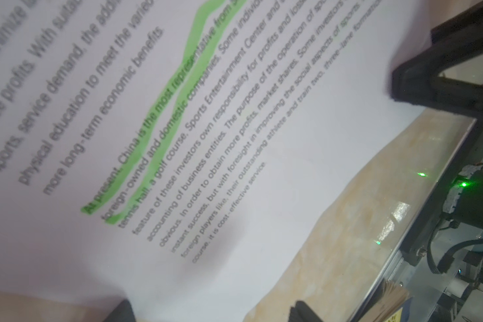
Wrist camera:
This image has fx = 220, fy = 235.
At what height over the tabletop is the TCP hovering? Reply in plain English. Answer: The fingertips are 0.020 meters off the tabletop.
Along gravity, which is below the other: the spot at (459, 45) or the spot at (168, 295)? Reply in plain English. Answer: The one that's lower is the spot at (168, 295).
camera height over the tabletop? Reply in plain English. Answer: The camera is 0.080 meters above the tabletop.
